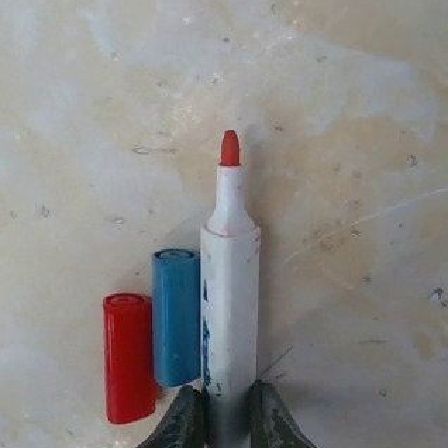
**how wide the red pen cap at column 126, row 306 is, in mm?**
roughly 11 millimetres

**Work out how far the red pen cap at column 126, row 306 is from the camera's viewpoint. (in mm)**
roughly 143 millimetres

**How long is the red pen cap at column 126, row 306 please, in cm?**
roughly 3.3 centimetres

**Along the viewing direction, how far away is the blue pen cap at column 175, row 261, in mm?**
roughly 135 millimetres

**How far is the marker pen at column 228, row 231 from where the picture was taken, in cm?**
roughly 12.6 centimetres

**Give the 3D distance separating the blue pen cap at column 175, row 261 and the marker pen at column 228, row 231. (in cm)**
roughly 1.6 centimetres

